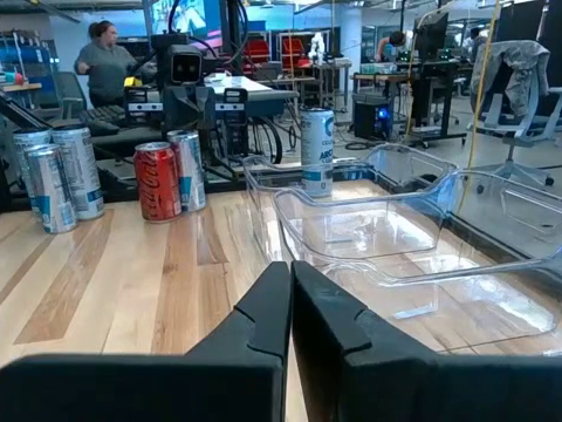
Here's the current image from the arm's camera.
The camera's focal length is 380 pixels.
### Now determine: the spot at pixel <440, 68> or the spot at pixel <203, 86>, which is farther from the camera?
spot at pixel <440, 68>

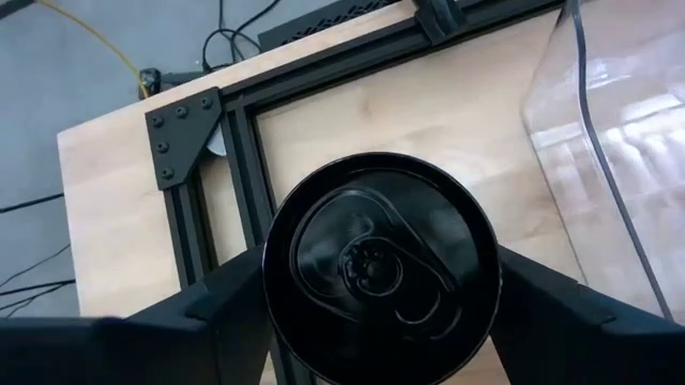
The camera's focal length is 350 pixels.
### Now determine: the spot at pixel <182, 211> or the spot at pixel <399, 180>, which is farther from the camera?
spot at pixel <182, 211>

